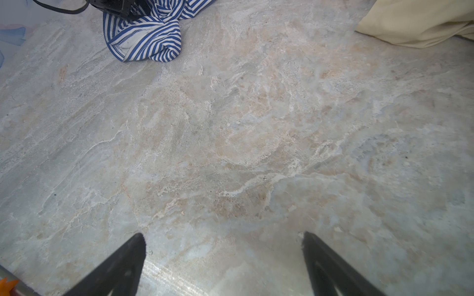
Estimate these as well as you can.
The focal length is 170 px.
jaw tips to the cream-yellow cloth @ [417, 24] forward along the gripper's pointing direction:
21.9 cm
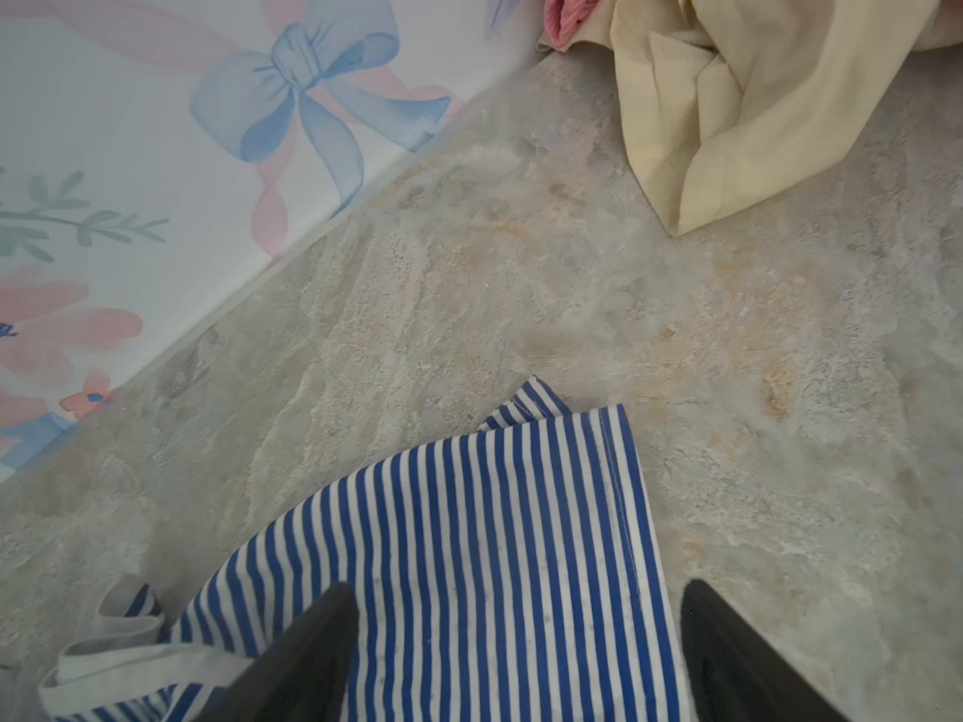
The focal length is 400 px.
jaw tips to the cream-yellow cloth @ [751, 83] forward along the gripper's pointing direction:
20.5 cm
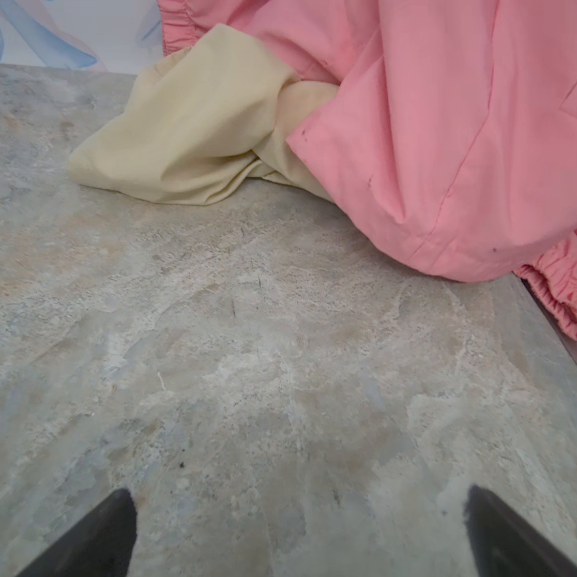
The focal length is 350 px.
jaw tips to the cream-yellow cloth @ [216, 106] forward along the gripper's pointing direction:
18.8 cm
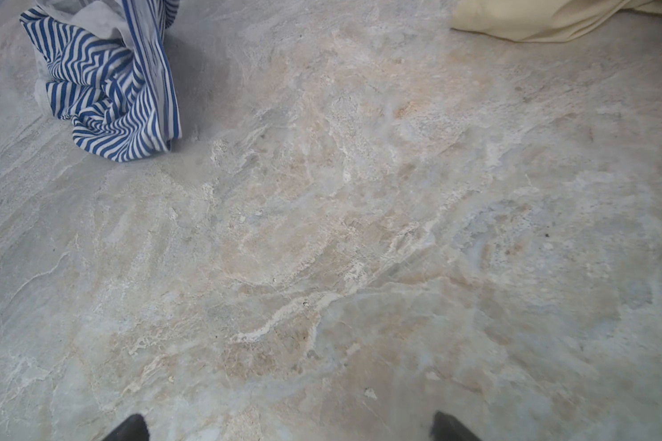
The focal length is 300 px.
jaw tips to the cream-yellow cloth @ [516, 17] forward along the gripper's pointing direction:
25.1 cm
